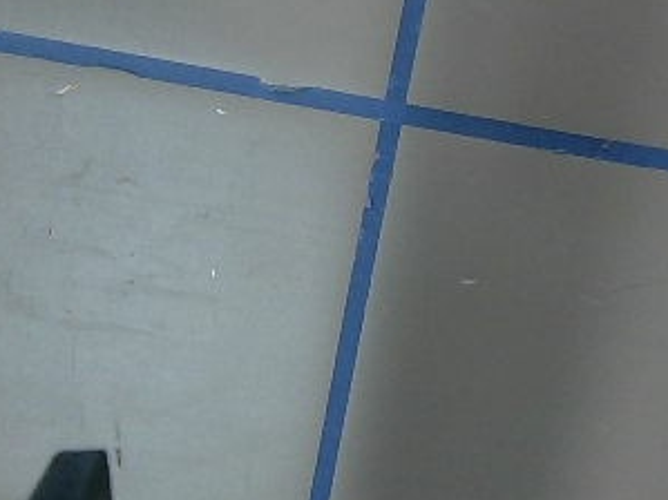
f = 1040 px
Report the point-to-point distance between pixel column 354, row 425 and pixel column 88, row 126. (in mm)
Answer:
193
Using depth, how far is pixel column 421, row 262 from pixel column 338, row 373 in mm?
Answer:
68
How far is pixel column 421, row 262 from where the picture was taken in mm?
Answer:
496
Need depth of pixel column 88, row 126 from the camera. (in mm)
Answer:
488
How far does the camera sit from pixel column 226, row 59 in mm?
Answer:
482
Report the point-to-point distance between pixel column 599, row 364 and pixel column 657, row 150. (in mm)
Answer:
106
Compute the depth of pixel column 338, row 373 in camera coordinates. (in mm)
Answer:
505
